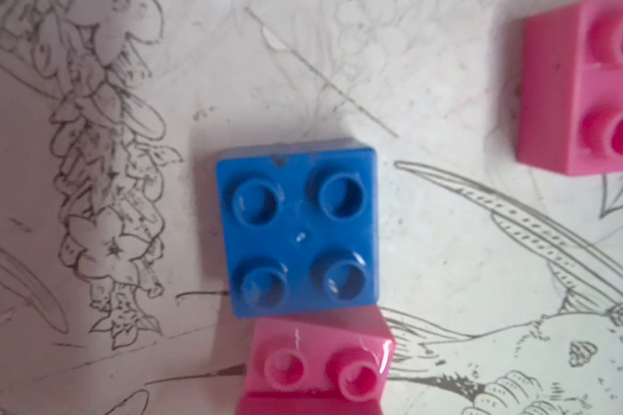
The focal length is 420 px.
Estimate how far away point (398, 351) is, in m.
0.116
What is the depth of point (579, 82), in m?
0.082
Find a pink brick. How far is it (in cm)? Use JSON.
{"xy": [622, 58], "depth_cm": 7.8}
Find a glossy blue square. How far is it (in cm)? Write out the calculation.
Location: (299, 192)
Edges: (224, 235), (376, 220)
Apparent size = √((376 - 224)² + (235 - 220)²) = 153 px
Actual size ≈ 3.1 cm
Distance = focal length × actual size / apparent size = 420 × 3.1 / 153 = 8.5 cm
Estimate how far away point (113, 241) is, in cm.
10.2
